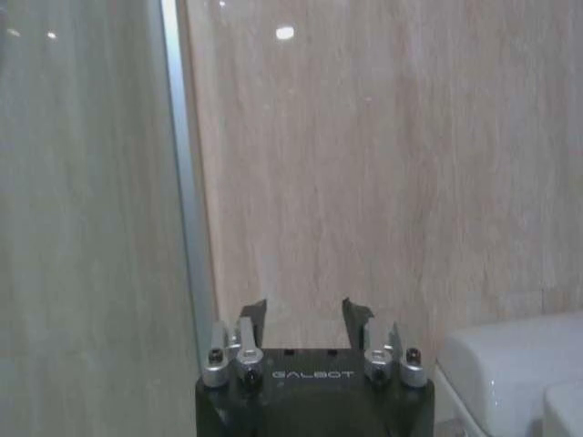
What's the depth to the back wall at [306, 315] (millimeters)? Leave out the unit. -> 496
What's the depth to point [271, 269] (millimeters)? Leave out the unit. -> 496
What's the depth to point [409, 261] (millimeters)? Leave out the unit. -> 495
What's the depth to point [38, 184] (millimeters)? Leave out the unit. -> 509
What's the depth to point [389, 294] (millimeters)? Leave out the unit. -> 496
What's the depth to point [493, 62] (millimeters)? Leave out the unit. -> 486
